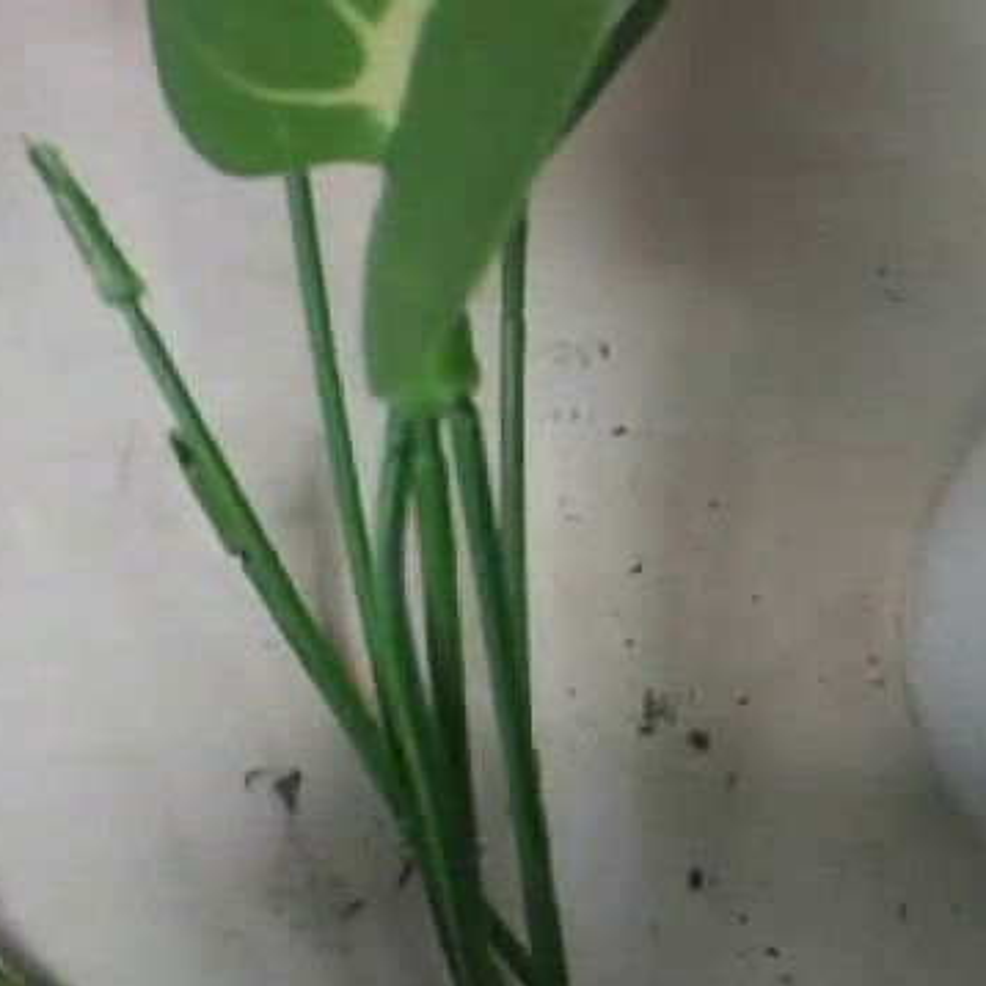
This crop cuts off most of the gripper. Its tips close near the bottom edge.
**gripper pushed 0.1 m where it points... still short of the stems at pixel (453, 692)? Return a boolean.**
False

